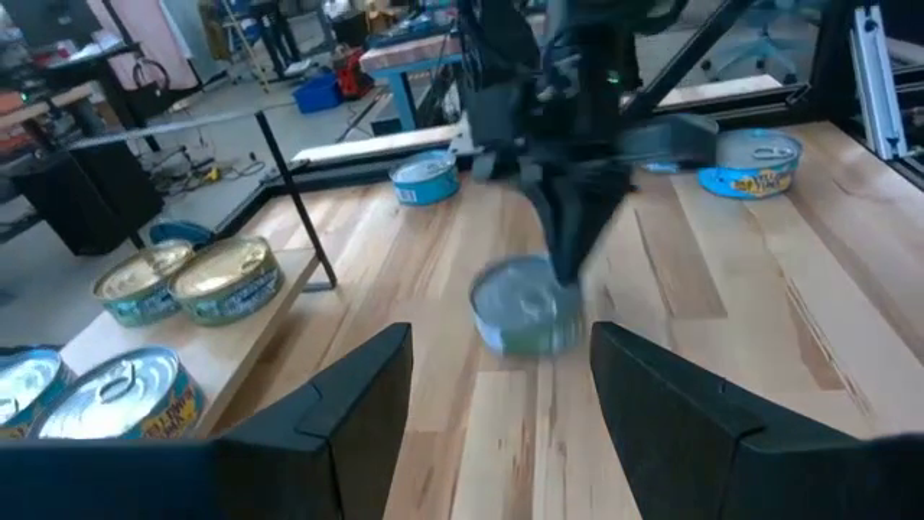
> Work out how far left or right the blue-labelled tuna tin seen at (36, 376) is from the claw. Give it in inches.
left by 11.8 inches
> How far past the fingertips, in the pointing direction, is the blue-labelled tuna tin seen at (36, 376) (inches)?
approx. 6.7 inches
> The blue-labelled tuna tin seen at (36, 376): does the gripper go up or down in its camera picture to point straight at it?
down
